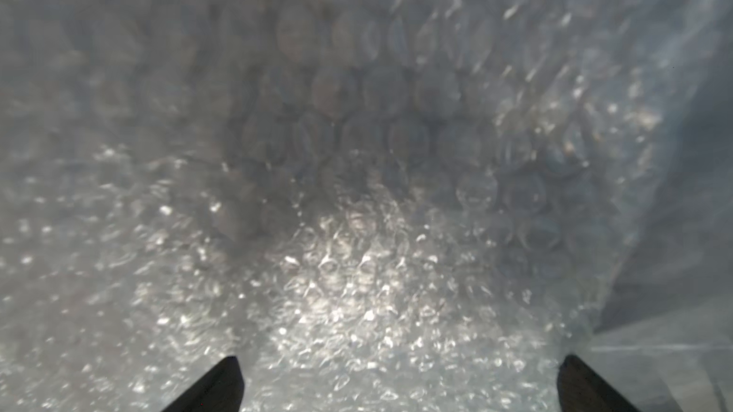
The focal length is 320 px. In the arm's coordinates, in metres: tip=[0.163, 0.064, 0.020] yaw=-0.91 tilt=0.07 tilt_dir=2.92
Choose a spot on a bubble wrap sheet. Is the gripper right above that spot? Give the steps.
Bubble wrap sheet: at (315, 140)
Going straight down, the gripper lands at: (404, 335)
Offset right in the picture ≈ -0.021 m
Offset up in the picture ≈ 0.064 m
Picture right, in the arm's axes = (cos(yaw), sin(yaw)) = (cos(-0.91), sin(-0.91)) = (0.614, -0.790)
Picture up, in the arm's axes = (-sin(yaw), cos(yaw)) = (0.790, 0.614)
Move = offset right · picture right + offset up · picture up = -0.021 · (0.614, -0.790) + 0.064 · (0.790, 0.614) = (0.038, 0.056) m
Target = tip + move = (0.163, 0.064) + (0.038, 0.056) = (0.201, 0.120) m
Distance to move = √(0.038² + 0.056²) = 0.068 m
Lined up (within 0.02 m)? 0.068 ≥ 0.02, so no
